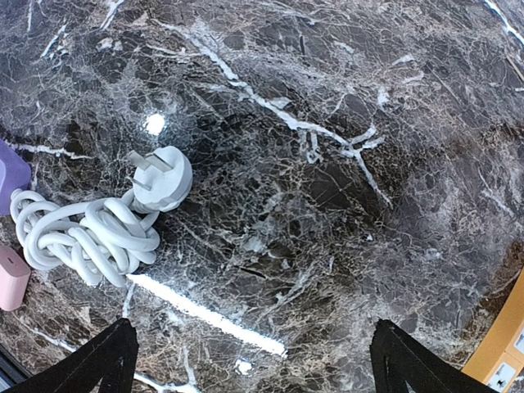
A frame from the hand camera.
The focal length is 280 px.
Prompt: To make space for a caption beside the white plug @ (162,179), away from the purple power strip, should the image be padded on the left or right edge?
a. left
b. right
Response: b.

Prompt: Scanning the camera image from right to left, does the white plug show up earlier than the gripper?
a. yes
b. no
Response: b.

